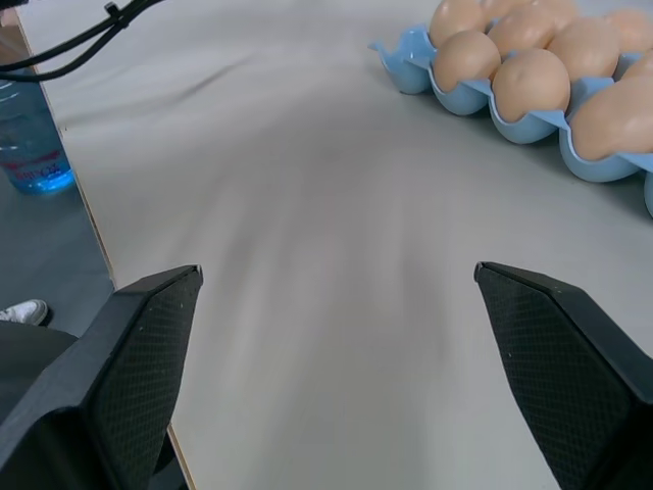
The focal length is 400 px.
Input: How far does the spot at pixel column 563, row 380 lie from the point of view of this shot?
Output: Looks like 2.7 in.
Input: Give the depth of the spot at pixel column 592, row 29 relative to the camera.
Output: That's 9.8 in.
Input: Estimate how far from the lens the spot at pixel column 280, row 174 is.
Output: Roughly 9.4 in.
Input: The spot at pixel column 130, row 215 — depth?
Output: 8.6 in from the camera.
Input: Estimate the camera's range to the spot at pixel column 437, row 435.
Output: Looks like 5.4 in.
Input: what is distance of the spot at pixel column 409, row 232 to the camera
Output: Around 8.1 in.
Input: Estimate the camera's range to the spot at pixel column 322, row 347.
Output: Its depth is about 6.5 in.
